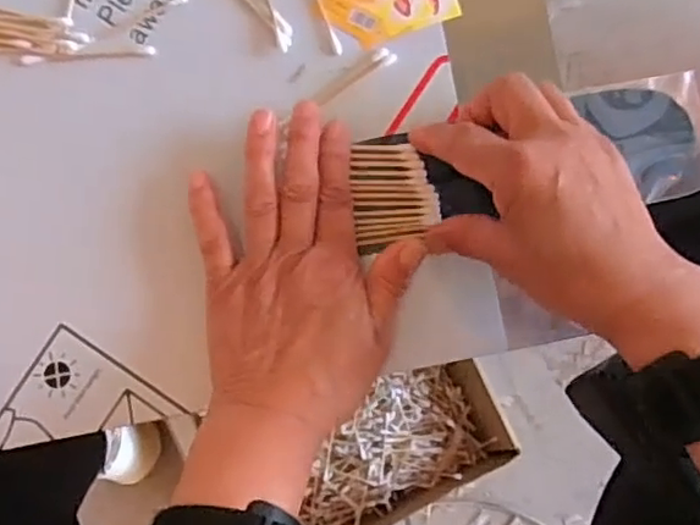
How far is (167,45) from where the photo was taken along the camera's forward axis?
0.40 meters

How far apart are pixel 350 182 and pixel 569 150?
0.12m

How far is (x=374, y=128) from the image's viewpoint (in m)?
0.39

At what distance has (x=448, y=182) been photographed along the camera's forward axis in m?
0.38

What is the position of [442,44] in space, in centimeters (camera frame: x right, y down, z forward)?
(5.0, -11.7, 39.7)

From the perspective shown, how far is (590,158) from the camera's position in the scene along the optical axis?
32.7 centimetres

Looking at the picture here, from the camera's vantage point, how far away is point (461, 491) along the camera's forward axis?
31.67 inches

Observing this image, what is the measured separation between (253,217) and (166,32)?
120 mm

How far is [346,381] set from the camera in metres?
0.35

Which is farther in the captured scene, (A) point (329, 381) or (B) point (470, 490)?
(B) point (470, 490)

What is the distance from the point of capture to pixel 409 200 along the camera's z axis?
1.269 feet

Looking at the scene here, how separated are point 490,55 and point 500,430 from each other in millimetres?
461

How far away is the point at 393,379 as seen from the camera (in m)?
0.78

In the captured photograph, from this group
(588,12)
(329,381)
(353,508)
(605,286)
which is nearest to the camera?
(605,286)

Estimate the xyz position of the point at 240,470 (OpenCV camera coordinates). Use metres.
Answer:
(-0.047, 0.090, 0.312)

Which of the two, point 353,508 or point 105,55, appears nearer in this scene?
point 105,55

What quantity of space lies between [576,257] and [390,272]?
0.09 m

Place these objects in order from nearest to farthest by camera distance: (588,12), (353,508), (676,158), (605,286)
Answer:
(605,286) < (676,158) < (353,508) < (588,12)

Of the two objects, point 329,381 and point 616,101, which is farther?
point 616,101

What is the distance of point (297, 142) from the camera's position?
1.229 feet

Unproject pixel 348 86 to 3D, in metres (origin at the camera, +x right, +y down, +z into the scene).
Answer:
(0.000, -0.094, 0.395)

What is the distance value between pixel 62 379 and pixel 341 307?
0.16 m

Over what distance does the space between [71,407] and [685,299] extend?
306mm
